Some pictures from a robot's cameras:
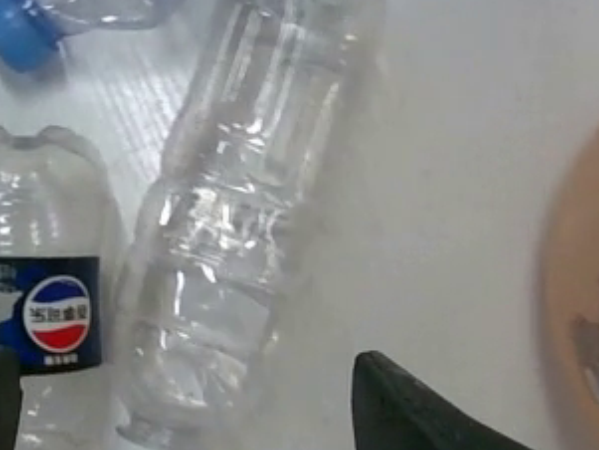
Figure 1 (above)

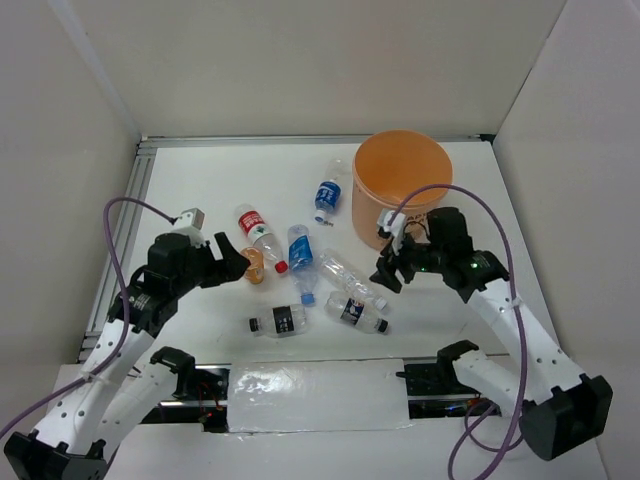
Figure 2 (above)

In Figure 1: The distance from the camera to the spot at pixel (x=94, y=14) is 31 cm.
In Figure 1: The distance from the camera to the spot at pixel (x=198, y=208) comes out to 32 cm.
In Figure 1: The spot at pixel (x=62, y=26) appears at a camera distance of 31 cm.
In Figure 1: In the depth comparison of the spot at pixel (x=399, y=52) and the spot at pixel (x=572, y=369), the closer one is the spot at pixel (x=572, y=369).
